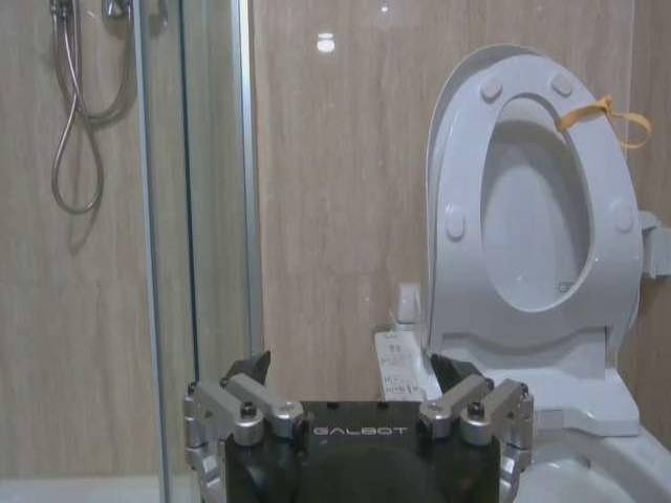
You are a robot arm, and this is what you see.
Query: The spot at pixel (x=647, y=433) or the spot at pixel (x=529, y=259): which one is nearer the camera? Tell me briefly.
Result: The spot at pixel (x=647, y=433) sits closer.
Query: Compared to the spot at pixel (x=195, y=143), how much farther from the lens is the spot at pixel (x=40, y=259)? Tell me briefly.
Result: That's about 34.1 cm.
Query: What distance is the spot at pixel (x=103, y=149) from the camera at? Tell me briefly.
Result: Somewhere near 94.2 cm.
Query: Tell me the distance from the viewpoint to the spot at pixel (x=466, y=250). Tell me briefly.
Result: Its depth is about 60.2 cm.
